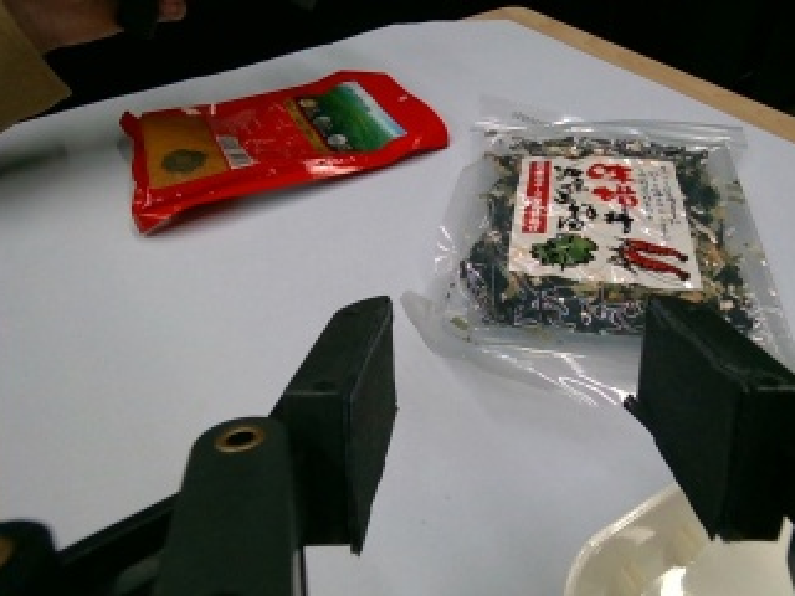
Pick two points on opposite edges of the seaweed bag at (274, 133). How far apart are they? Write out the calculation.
Actual span ≈ 21.5 cm
Opposite edges: (131, 174), (414, 95)
Apparent span = √((414 - 131)² + (174 - 95)²) = 294 px
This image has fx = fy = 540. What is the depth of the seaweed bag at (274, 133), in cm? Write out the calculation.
Distance = focal length · actual span / apparent span = 540 · 21.5 / 294 = 39.5 cm
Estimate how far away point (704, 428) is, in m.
0.08
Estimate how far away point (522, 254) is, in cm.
28.6
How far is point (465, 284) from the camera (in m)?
0.28
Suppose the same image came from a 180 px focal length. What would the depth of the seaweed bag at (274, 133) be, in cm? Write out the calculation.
Distance = focal length · actual span / apparent span = 180 · 21.5 / 294 = 13.2 cm
